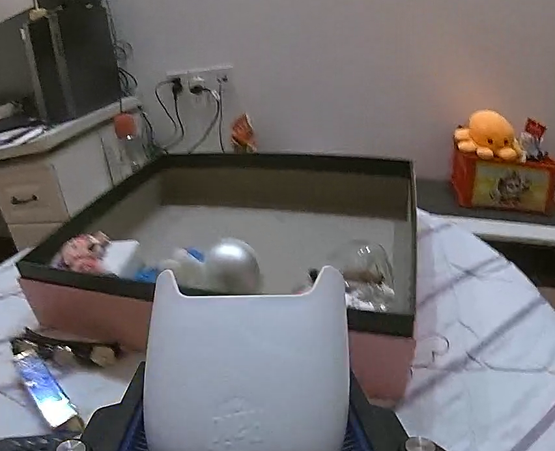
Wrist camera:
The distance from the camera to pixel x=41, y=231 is 109 cm.
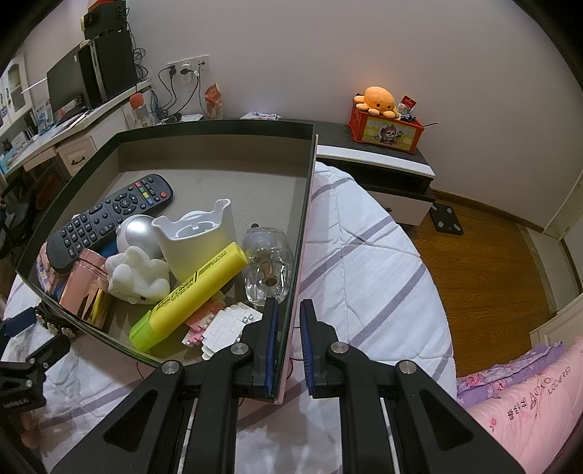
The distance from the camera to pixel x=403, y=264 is 18 cm.
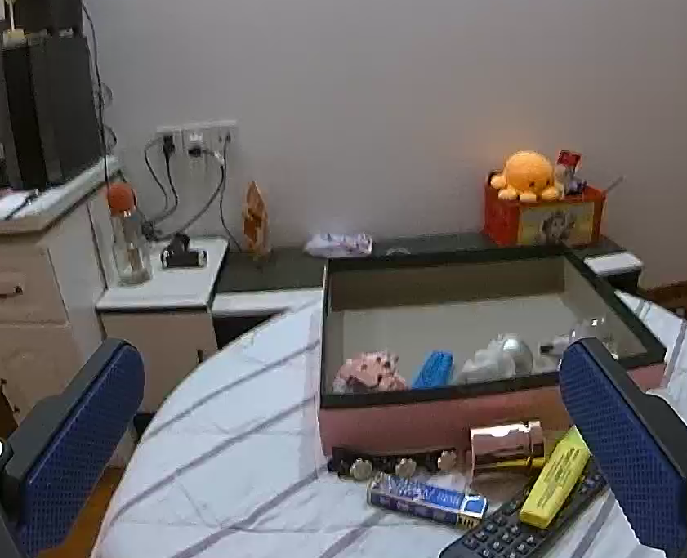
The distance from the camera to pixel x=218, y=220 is 149 cm.
